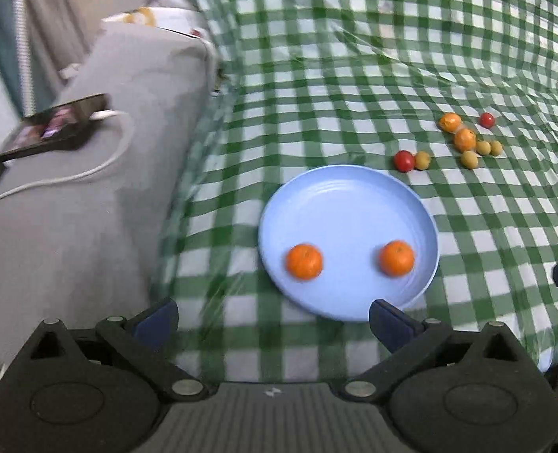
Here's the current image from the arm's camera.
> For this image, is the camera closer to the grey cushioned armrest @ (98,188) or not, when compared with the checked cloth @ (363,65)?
yep
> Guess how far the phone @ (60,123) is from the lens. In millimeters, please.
227mm
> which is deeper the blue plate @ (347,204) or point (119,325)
the blue plate @ (347,204)
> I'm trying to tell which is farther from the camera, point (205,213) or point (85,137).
point (205,213)
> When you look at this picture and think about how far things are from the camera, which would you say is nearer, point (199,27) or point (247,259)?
point (247,259)
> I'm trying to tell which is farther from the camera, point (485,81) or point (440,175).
point (485,81)
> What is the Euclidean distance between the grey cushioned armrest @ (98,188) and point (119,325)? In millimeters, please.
182mm
